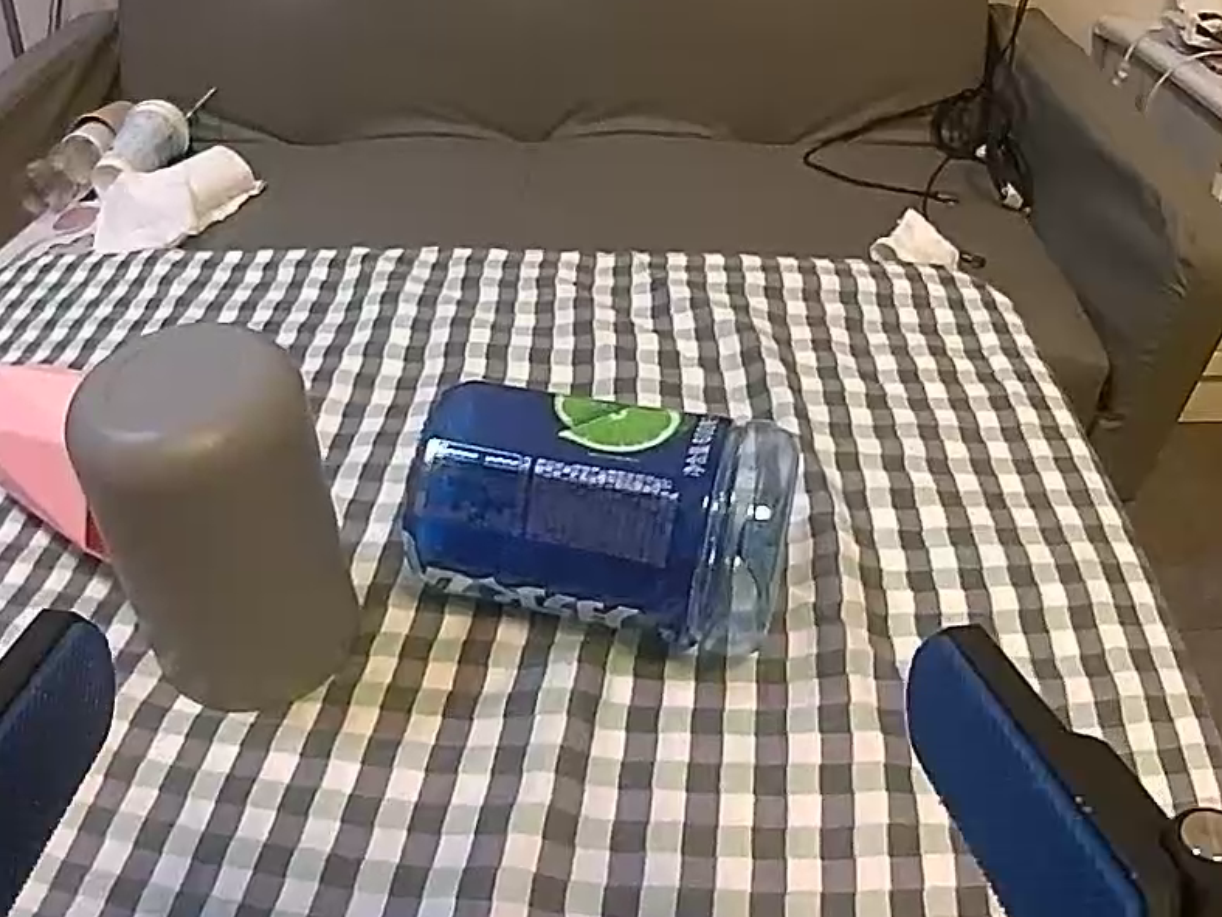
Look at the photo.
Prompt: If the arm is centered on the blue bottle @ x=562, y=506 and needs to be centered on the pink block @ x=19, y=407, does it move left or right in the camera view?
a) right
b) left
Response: b

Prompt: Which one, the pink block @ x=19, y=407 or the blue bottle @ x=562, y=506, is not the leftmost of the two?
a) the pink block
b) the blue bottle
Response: b

